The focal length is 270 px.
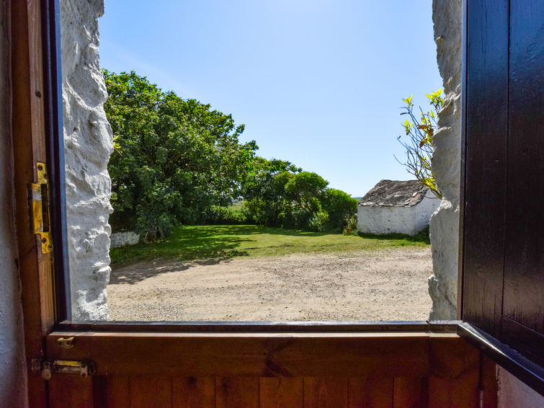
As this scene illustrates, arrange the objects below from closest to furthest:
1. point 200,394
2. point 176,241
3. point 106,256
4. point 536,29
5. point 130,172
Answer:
point 536,29
point 200,394
point 106,256
point 130,172
point 176,241

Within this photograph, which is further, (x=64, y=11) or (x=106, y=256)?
(x=106, y=256)

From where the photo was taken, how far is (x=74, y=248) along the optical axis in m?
1.37

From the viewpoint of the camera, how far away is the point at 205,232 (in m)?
15.8

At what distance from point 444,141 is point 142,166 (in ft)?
29.6

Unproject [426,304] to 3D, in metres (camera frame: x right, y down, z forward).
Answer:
(2.49, 1.62, 4.35)

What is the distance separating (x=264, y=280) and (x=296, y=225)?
35.2 ft

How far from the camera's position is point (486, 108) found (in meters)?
0.80

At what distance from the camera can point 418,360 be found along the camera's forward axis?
0.89 meters

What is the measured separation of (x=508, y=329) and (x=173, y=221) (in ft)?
31.1

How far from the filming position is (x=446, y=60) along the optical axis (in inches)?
61.6

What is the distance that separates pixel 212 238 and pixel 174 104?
6097 mm

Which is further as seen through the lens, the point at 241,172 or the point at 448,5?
the point at 241,172

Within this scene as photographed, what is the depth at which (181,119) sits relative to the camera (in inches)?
432

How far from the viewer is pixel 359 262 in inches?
298

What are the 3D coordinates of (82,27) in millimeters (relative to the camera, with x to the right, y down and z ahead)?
(-1064, -993, 1517)

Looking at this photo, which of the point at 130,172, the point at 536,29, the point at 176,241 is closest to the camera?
the point at 536,29

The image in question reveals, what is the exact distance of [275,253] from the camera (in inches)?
352

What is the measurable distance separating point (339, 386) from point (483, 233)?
687 mm

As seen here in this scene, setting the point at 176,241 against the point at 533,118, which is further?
the point at 176,241

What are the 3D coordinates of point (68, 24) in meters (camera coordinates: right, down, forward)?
(-1.04, -0.92, 1.38)

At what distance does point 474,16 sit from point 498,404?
4.05 ft

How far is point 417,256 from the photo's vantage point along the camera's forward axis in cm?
818
